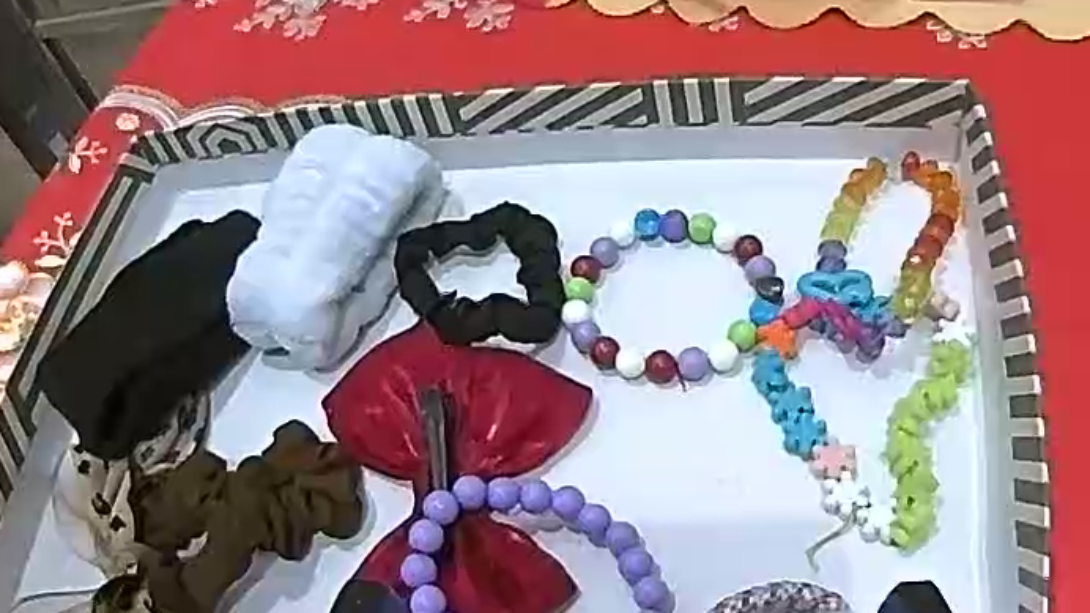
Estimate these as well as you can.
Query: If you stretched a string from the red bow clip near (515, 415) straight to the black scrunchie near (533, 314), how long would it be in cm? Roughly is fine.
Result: 4
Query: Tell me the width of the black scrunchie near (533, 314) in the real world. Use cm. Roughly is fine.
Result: 6
